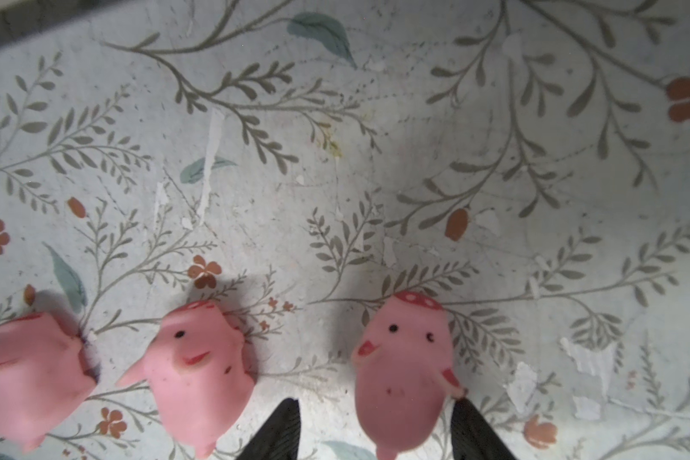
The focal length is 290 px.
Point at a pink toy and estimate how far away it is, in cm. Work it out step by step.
Position in the image: (404, 355)
Edges: (355, 388), (452, 364)
Size in pixels = sqrt((452 - 355)^2 + (388 - 364)^2) = 100 px
Real size: about 3.1 cm
Distance from the camera = focal length * real size / size in pixels = 290 * 3.1 / 100 = 9.0 cm
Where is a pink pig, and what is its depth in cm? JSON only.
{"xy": [36, 385], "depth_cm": 11.3}
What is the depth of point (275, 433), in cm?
7.7
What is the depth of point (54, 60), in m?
0.12
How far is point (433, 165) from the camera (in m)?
0.10
